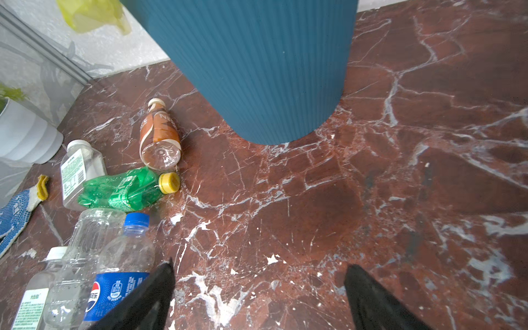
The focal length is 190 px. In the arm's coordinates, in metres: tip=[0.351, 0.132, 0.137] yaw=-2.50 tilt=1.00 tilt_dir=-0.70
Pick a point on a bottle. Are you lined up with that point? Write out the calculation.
Bottle: pixel (125, 263)
Where the gripper would land if lowered vertically: (295, 272)
Offset right in the image ≈ -0.195 m
Offset up in the image ≈ 0.012 m
Image right, in the arm's axes = (cos(yaw), sin(yaw)) = (cos(-2.50), sin(-2.50)) = (-0.801, -0.598)
Image up, in the arm's axes = (-sin(yaw), cos(yaw)) = (0.598, -0.801)
Move = offset right · image right + offset up · image up = -0.195 · (-0.801, -0.598) + 0.012 · (0.598, -0.801) = (0.163, 0.107) m
Goal = tip + move = (0.351, 0.132) + (0.163, 0.107) = (0.514, 0.239) m
Distance to move = √(0.163² + 0.107²) = 0.195 m
Lined up (within 0.02 m)? 0.195 ≥ 0.02, so no
